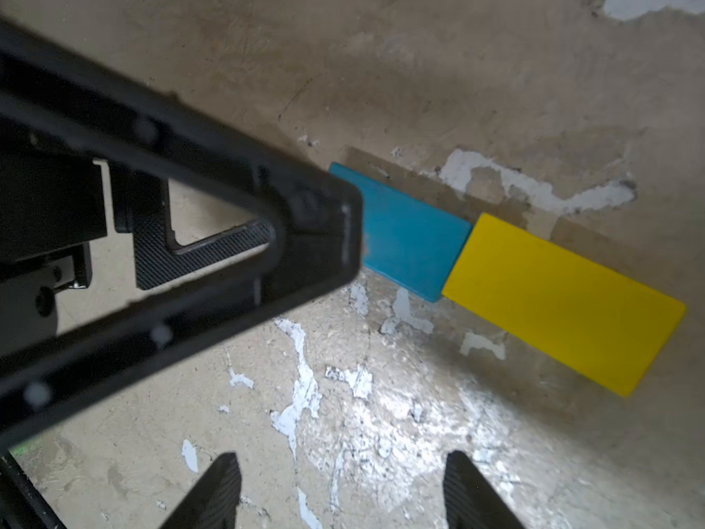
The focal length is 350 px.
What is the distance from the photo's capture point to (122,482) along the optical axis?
22.1 centimetres

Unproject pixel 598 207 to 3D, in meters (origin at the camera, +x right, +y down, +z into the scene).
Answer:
(0.082, -0.017, 0.122)

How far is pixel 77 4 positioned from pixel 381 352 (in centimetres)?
28.7

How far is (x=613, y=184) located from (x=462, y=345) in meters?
0.07

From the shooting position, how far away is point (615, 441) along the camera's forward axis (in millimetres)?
121

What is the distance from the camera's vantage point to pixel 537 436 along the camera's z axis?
0.13 meters

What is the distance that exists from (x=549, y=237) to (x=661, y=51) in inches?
2.39

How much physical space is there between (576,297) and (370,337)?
0.252 ft

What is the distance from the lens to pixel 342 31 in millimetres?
156

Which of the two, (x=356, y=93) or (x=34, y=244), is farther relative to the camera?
(x=356, y=93)

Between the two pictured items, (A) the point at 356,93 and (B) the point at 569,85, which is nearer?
(B) the point at 569,85

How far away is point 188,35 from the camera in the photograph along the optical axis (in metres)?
0.19

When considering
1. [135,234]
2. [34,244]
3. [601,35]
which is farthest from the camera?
[135,234]

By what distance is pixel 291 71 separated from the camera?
16.6cm

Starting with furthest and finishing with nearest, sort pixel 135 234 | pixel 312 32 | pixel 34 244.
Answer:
pixel 312 32
pixel 135 234
pixel 34 244

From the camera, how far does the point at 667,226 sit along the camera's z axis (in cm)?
11.5

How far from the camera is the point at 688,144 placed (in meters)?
0.11

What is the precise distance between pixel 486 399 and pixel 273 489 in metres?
0.11

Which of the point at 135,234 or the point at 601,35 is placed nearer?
the point at 601,35

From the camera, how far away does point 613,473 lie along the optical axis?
121 millimetres

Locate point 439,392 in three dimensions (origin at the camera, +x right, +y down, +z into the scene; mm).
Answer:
(34, 48, 142)

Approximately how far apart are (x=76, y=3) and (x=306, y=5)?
183mm

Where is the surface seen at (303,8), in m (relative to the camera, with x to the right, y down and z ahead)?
(-0.023, -0.109, 0.163)
